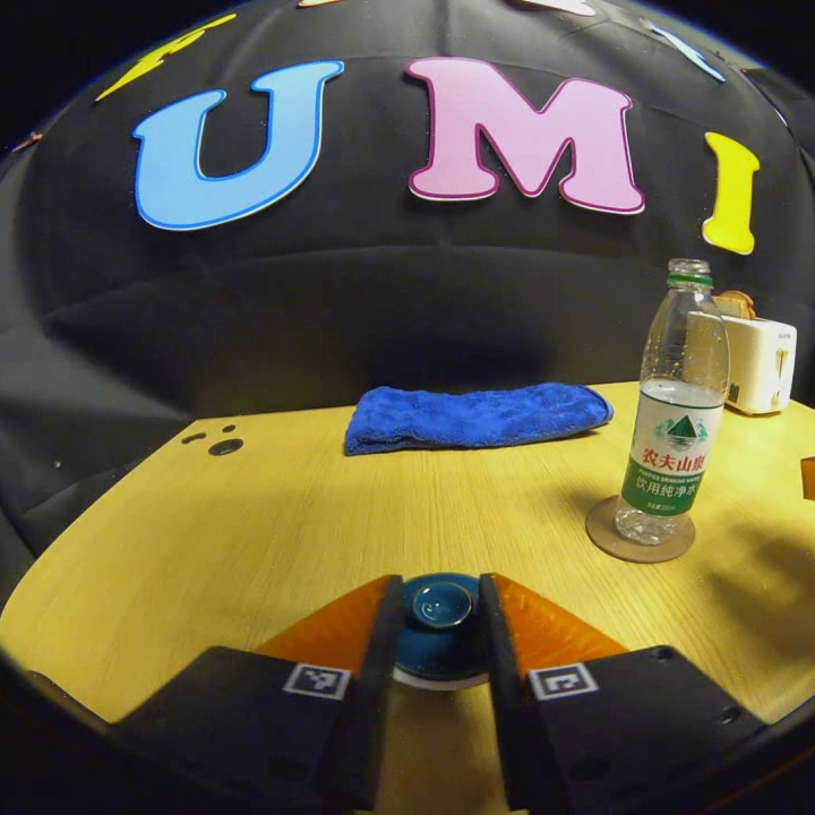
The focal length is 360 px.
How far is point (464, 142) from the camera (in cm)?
34.8
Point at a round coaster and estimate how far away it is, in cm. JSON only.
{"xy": [641, 541], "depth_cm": 22.5}
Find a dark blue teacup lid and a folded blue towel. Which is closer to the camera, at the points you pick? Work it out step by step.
Dark blue teacup lid: at (440, 611), depth ~ 11.4 cm
Folded blue towel: at (477, 417), depth ~ 47.8 cm
Compare the depths: 11.4 < 47.8
Closer: dark blue teacup lid
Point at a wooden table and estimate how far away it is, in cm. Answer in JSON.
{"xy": [250, 521], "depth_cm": 29.8}
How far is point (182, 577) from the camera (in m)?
0.21
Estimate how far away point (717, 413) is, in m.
0.18
